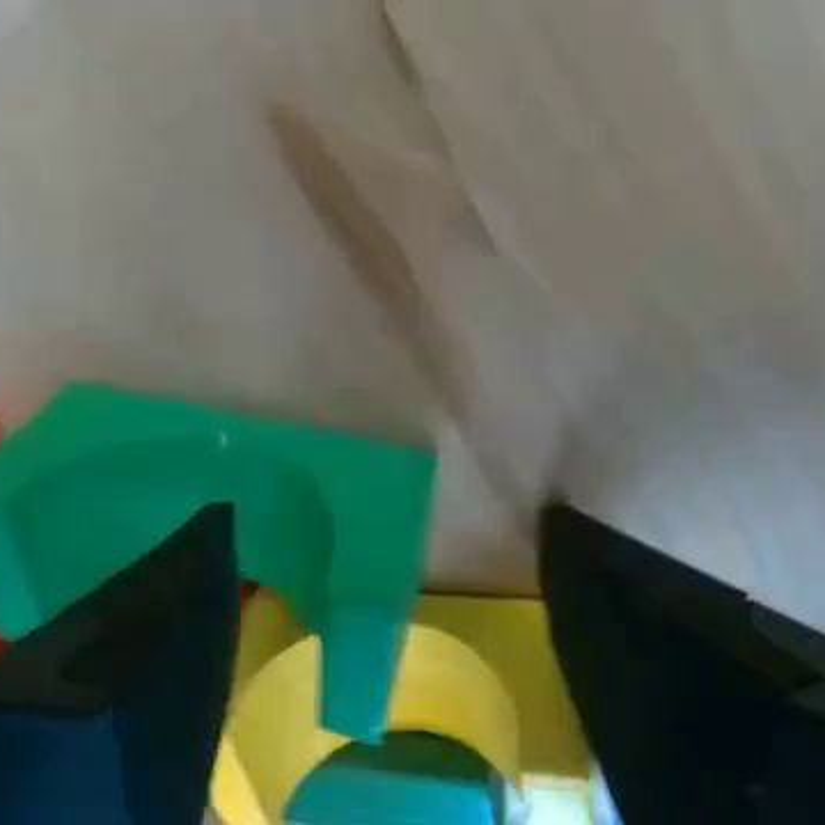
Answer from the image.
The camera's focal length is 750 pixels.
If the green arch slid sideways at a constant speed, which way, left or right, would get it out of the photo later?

right

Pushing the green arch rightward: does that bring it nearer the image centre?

yes

